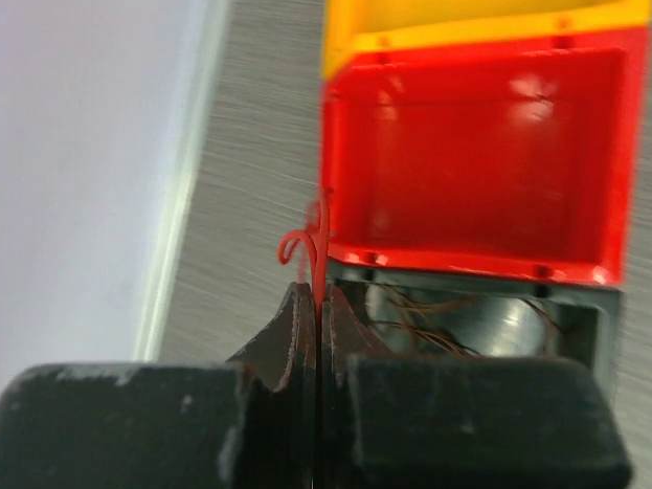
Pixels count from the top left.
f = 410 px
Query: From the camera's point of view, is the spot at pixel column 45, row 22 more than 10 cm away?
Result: yes
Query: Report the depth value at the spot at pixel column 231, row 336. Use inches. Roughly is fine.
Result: Roughly 15 in.
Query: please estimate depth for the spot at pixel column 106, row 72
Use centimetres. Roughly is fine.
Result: Roughly 34 cm from the viewpoint.
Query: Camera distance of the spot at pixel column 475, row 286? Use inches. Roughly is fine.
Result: About 9 in.
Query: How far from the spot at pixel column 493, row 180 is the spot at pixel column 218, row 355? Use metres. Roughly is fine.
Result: The distance is about 0.27 m.
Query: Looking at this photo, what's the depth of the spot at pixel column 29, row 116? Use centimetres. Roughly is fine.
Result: Roughly 30 cm.
